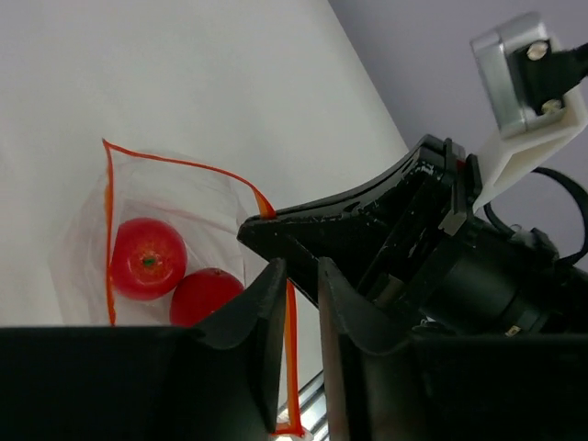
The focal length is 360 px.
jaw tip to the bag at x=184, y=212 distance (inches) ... 11.5
